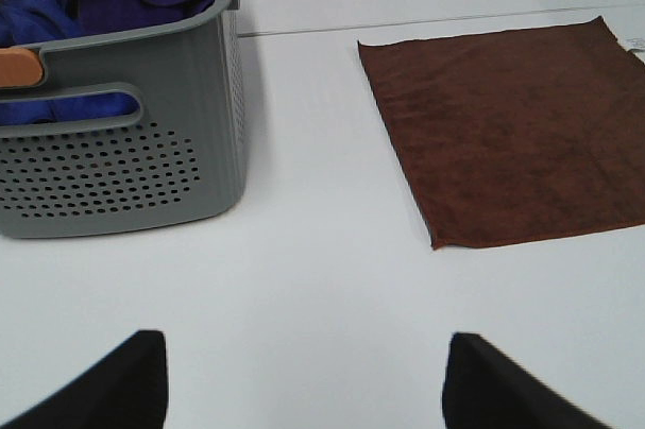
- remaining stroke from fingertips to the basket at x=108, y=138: 27.8 cm
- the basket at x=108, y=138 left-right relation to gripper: Left
